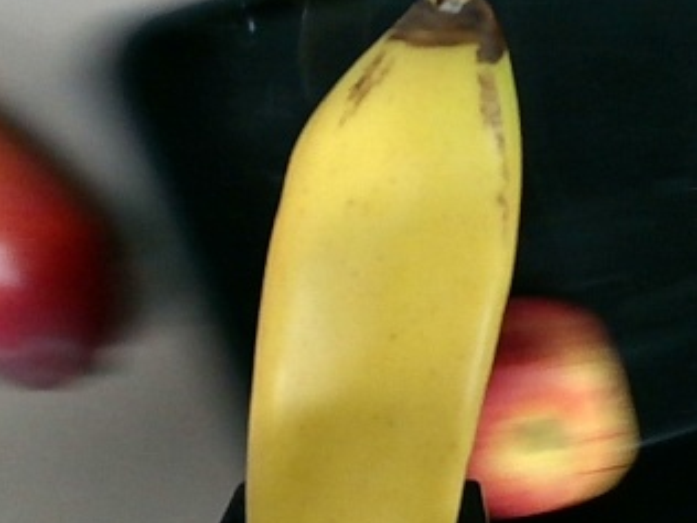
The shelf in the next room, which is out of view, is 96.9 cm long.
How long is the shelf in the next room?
The shelf in the next room is 96.9 cm long.
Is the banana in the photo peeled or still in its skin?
Still in its skin
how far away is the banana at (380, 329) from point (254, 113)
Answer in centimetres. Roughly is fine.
18
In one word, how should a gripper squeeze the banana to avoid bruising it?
Gently
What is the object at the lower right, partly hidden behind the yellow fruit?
A red and yellow apple
